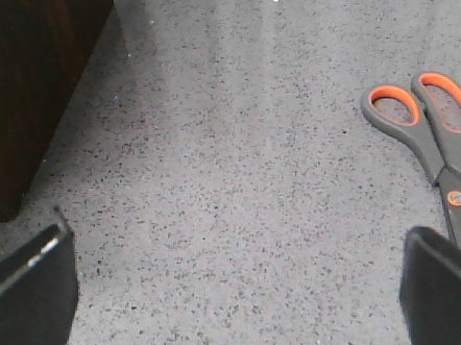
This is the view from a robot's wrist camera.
how far sideways is the scissors from the tool tip

Probably 13.2 centimetres right.

Where along the depth axis is the scissors, counting from the camera?

The camera is 33.8 centimetres from the scissors.

